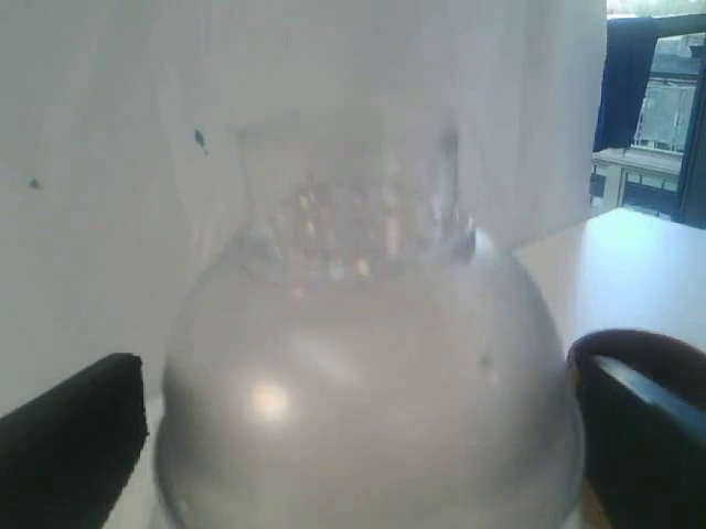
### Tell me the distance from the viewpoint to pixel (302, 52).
It's about 37.2 centimeters away.

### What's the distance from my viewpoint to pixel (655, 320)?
I'd estimate 44.3 centimeters.

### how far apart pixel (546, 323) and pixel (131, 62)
My estimate is 33.5 centimeters.

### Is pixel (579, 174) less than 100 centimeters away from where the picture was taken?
Yes.

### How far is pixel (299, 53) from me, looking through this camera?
Depth: 37.1 centimeters.

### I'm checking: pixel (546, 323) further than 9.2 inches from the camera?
Yes.

